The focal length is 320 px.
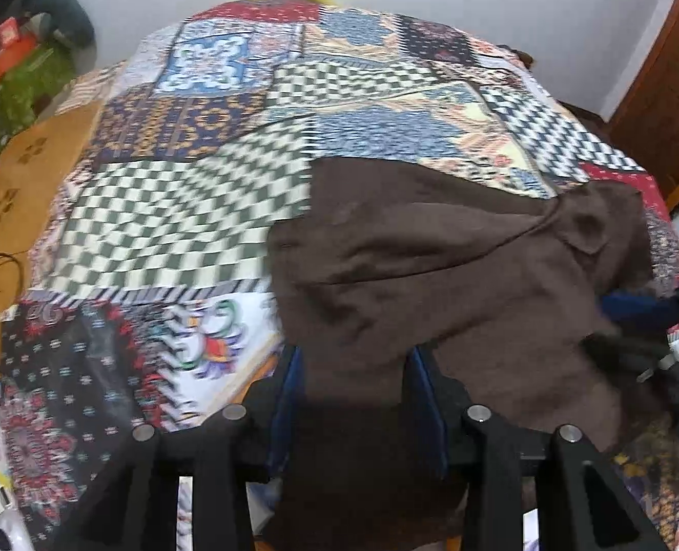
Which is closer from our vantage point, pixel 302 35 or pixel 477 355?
pixel 477 355

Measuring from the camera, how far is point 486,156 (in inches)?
7.86

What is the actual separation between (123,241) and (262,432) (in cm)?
23.9

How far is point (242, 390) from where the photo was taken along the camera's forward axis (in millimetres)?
149

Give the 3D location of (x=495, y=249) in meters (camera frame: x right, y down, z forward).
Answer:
(0.075, -0.013, 0.138)

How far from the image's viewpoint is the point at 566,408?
0.102 m

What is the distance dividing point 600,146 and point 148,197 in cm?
51.7

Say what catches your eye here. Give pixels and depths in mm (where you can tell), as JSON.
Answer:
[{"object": "dark brown garment", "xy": [434, 262], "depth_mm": 137}, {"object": "wooden board", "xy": [14, 190]}, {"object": "black cable", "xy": [1, 255]}, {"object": "patchwork quilt", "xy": [178, 211], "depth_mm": 260}]

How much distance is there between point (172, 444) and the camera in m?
0.065

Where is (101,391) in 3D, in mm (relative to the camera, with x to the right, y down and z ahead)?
(-154, 74, 150)

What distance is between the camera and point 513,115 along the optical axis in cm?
25.2

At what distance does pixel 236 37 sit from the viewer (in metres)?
0.369

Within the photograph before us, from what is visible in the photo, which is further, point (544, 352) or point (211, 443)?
point (544, 352)

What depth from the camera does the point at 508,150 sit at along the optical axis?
204 mm

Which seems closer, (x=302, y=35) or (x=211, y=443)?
(x=211, y=443)

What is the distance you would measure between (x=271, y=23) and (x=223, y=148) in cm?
31.1

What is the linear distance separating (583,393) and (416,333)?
0.087 m

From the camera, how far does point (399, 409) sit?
115 mm
